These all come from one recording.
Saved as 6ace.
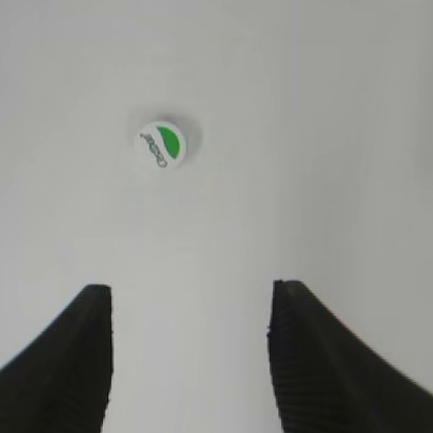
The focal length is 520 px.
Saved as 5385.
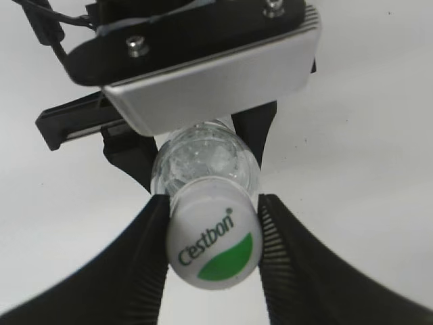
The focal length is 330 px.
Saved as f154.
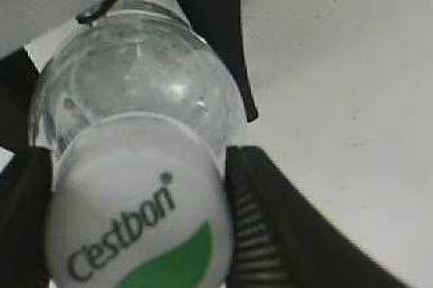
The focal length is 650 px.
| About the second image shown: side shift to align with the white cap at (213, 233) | 0.001 meters left |
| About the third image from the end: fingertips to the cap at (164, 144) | 0.177 meters |
